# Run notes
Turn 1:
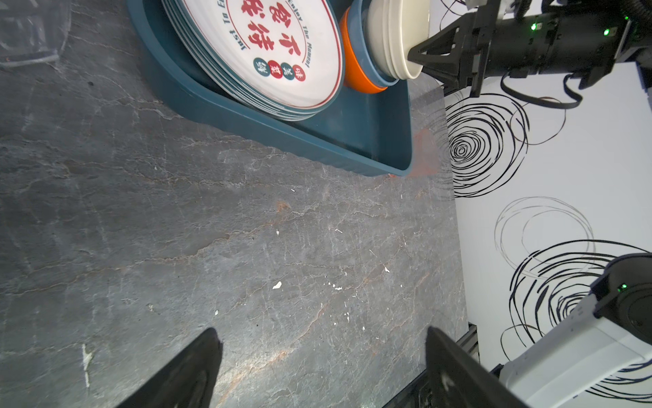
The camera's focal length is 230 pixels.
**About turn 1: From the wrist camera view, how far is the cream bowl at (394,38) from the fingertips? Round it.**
around 0.32 m

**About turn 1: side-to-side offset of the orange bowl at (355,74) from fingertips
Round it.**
0.05 m to the right

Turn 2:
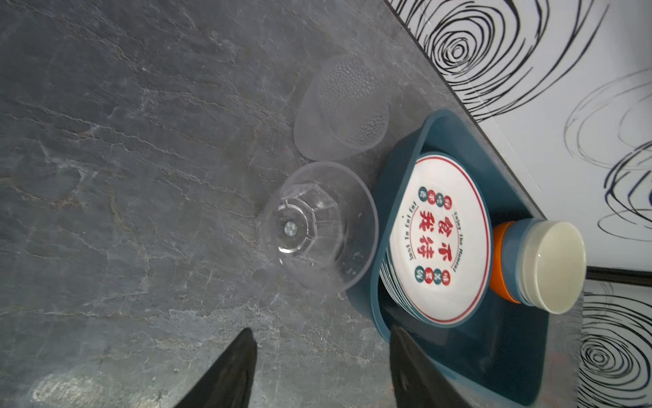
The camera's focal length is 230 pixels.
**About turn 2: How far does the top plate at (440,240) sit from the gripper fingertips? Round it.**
around 0.26 m

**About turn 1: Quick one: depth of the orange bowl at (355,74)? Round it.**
around 0.32 m

